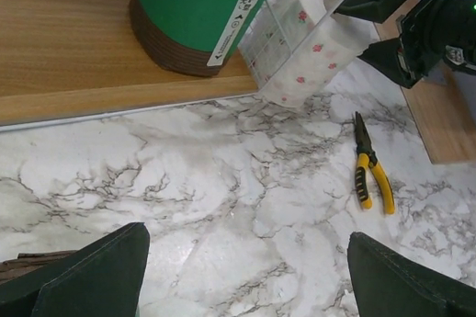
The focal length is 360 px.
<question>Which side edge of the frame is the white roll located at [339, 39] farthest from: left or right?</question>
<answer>left</answer>
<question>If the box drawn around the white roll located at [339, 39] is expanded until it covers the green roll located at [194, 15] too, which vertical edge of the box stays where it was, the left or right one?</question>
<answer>right</answer>
